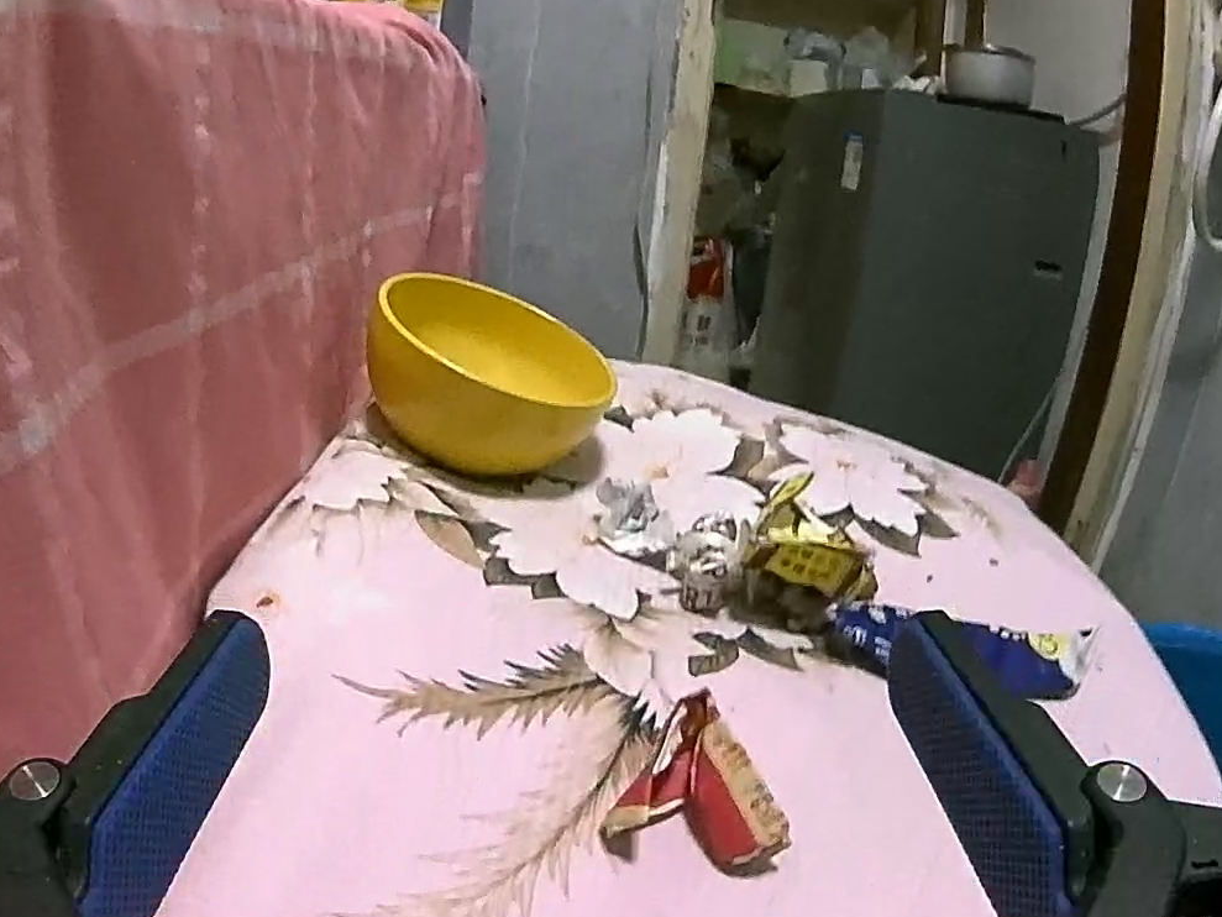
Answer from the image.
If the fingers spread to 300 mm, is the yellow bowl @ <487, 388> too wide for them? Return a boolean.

False

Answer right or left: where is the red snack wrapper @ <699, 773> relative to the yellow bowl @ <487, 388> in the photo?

Right.

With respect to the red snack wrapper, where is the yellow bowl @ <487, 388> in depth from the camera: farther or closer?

Farther.

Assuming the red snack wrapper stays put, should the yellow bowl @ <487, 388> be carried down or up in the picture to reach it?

Down.

